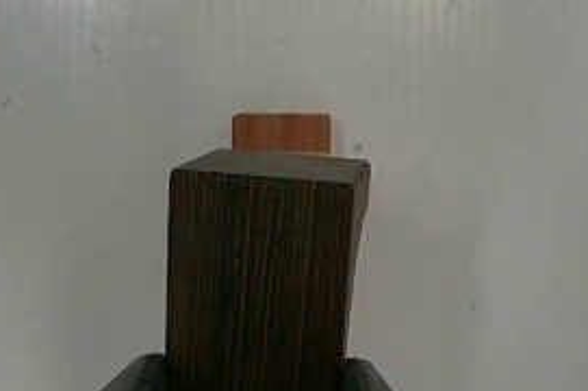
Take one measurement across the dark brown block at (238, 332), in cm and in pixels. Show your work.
Real size ~ 2.9 cm
Opposite edges: (168, 325), (343, 343)
Apparent size = sqrt((343 - 168)**2 + (343 - 325)**2) = 176 px
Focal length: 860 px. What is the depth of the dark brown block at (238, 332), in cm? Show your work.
Distance from the camera = focal length * real size / apparent size = 860 * 2.9 / 176 = 14.2 cm
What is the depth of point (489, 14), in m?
0.26
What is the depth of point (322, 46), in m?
0.26
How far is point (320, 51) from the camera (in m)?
0.27
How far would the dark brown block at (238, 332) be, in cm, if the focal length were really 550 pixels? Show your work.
Distance from the camera = focal length * real size / apparent size = 550 * 2.9 / 176 = 9.1 cm
